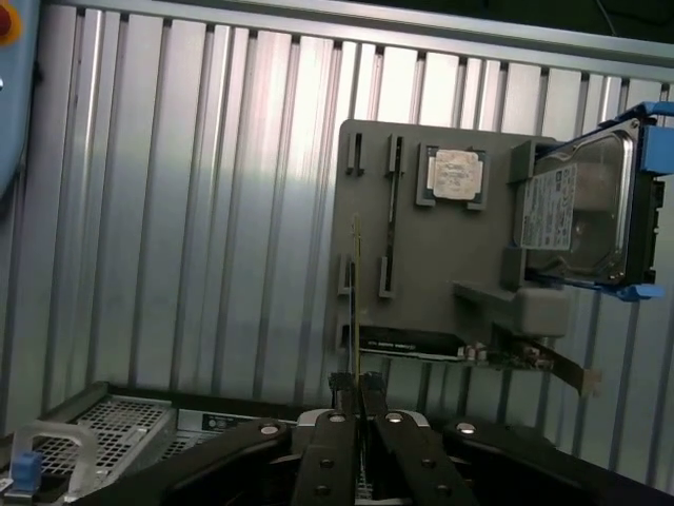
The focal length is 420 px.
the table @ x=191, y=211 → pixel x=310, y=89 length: 160 millimeters
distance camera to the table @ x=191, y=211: 388 millimeters
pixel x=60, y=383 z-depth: 386 millimeters
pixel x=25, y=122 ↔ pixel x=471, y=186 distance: 397 millimeters
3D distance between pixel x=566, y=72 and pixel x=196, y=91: 351 millimeters
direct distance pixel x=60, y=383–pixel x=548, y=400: 470 millimeters
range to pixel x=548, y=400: 405 millimeters
